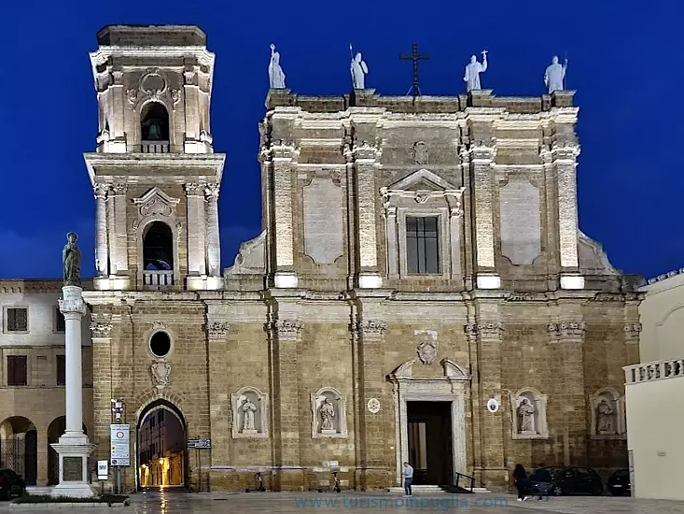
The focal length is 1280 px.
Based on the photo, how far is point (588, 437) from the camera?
150ft

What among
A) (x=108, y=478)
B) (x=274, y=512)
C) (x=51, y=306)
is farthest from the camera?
(x=51, y=306)

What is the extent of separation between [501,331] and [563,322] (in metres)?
2.21

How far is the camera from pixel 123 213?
44387 millimetres

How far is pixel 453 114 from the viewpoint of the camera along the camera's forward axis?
153ft

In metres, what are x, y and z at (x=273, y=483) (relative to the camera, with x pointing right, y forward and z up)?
(-2.31, 43.46, -7.69)

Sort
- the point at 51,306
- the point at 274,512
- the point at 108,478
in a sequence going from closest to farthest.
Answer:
1. the point at 274,512
2. the point at 108,478
3. the point at 51,306

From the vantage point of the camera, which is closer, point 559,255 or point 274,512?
point 274,512

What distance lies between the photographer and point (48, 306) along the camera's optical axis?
176 feet

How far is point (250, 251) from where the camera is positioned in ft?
149

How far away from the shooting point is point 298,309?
44590mm

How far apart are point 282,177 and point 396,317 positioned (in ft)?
21.0

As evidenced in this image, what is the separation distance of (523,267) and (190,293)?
1217cm

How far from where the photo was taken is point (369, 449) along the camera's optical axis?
145 feet

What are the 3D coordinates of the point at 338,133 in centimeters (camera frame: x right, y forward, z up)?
(-14, 4659, 450)

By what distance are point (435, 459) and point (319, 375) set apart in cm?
647

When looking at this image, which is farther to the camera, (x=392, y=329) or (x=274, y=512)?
(x=392, y=329)

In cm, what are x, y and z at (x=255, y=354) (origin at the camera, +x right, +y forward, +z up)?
(-303, 4462, -340)

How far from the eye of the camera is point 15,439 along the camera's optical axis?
180 feet

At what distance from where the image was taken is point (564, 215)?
4652cm

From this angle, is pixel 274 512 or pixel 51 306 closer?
pixel 274 512

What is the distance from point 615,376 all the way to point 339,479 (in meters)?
10.8

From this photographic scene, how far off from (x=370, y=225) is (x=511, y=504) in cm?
1232
